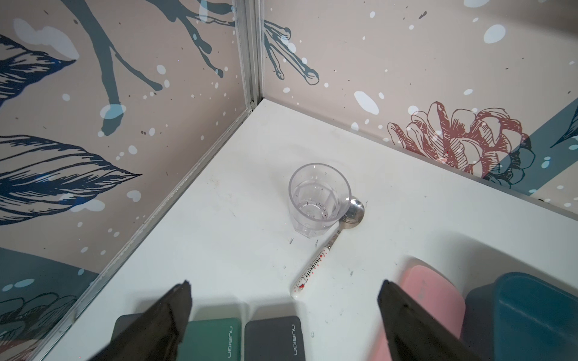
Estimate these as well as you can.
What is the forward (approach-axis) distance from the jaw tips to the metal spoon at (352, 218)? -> 7.8 inches
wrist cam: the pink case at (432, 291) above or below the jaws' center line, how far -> 6.6 inches down
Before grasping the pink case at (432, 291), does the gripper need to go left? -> nope
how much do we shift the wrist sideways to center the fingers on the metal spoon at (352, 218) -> 4.2 inches to the right
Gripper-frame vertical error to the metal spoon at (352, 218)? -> 4.5 inches down
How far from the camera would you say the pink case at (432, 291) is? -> 10.9 inches
